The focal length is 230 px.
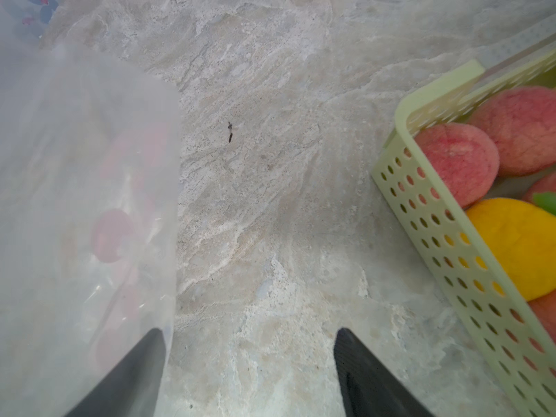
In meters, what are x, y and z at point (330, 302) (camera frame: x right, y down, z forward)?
(0.046, 0.080, 0.219)

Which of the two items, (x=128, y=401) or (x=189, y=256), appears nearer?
(x=128, y=401)

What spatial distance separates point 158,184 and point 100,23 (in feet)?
0.836

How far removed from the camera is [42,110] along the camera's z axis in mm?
279

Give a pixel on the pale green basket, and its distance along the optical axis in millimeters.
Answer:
(438, 216), 172 millimeters

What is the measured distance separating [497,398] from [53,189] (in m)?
0.470

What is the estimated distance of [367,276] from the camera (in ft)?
0.732

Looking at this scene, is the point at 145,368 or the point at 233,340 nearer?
the point at 145,368

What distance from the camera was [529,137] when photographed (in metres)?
0.187

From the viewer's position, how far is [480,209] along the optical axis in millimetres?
181

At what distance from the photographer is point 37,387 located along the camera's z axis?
21.0 centimetres

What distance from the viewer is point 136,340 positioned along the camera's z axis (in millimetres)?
217

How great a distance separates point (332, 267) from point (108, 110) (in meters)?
0.315

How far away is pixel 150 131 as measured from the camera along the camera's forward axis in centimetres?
26.3

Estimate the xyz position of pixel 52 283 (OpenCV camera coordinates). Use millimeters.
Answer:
(-249, 77, 231)

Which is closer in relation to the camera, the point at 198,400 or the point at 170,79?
the point at 198,400

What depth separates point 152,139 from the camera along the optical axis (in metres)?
0.261

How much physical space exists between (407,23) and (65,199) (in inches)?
17.16
